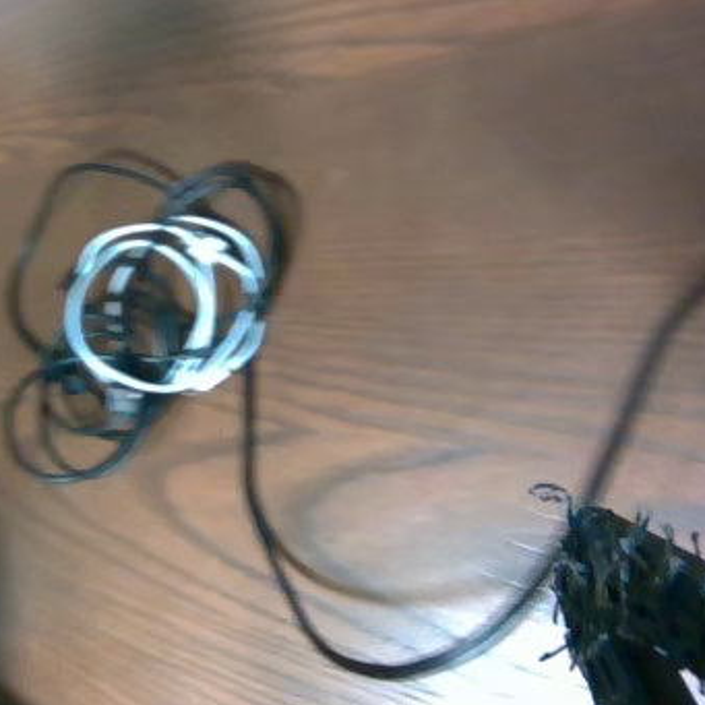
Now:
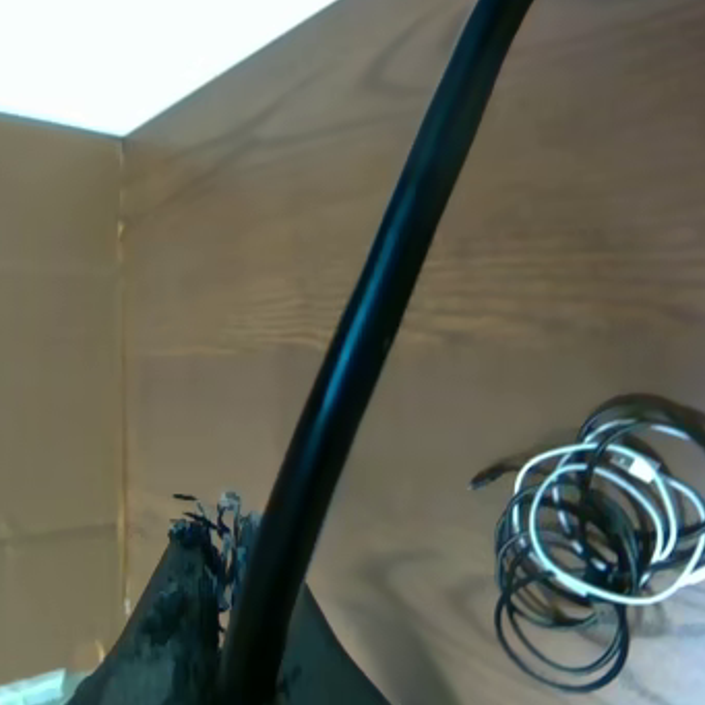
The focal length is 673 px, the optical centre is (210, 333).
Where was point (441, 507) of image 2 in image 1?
[36, 342]
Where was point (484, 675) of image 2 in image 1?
[41, 538]
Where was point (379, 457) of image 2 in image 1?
out of view
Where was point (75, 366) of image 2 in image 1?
out of view
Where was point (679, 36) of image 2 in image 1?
out of view
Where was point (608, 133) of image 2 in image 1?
out of view
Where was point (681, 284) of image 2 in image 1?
[287, 47]
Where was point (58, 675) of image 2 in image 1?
out of view
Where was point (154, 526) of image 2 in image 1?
out of view
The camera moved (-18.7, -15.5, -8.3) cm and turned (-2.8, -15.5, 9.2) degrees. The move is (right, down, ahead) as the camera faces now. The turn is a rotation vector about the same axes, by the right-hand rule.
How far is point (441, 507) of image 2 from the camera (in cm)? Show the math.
Match in image 1: (36, 342)
Lens distortion: small
With the camera's turn undone = (36, 342) rotated by (2.8, 15.5, -9.2) degrees = (222, 322)
Shift in x = 222 − 441 = -219 px
Pixels from centre = 222 − 210 = 12 px
Depth = (focal length × move right − pixels from centre × move ahead) ÷ shift = (673 × (-18.7) − 12 × (-8.3)) ÷ (-219) = (-12585.1 − (-99.6)) ÷ (-219) = -12485.5 ÷ (-219) = 57.0 cm
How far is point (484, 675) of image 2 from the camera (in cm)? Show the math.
Match in image 1: (41, 538)
Lens distortion: small
With the camera's turn undone = (41, 538) rotated by (2.8, 15.5, -9.2) degrees = (258, 507)
Shift in x = 258 − 484 = -226 px
Pixels from centre = 258 − 210 = 48 px
Depth = (focal length × move right − pixels from centre × move ahead) ÷ shift = (673 × (-18.7) − 48 × (-8.3)) ÷ (-226) = (-12585.1 − (-398.4)) ÷ (-226) = -12186.7 ÷ (-226) = 53.9 cm
